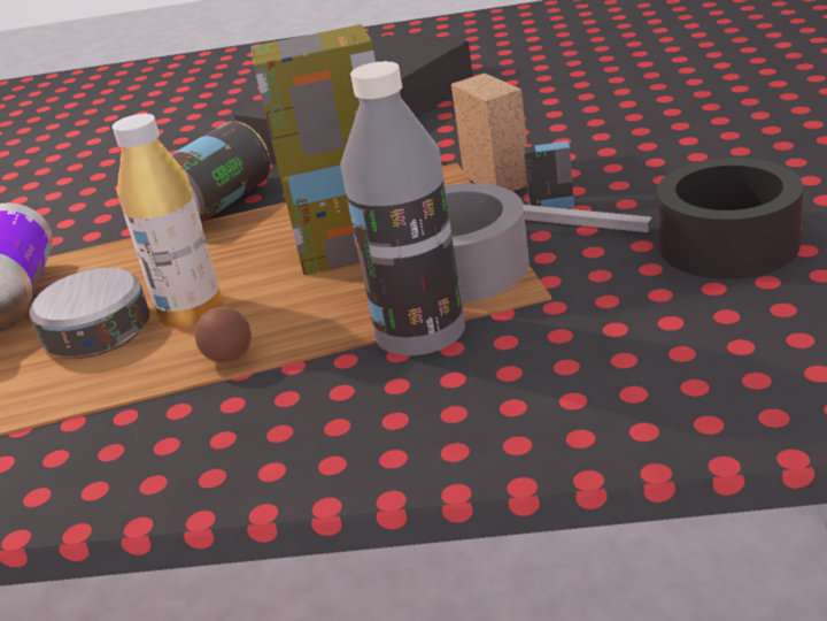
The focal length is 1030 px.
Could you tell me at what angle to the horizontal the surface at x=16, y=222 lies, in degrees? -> 35 degrees
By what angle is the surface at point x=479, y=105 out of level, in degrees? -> 89 degrees
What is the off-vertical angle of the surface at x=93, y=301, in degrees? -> 90 degrees
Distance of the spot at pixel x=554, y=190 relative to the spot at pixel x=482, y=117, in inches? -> 3 inches
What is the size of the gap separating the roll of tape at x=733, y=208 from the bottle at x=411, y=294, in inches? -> 6 inches
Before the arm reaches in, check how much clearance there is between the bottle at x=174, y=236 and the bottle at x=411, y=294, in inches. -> 5 inches
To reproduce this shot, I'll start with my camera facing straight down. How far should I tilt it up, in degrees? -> 59 degrees
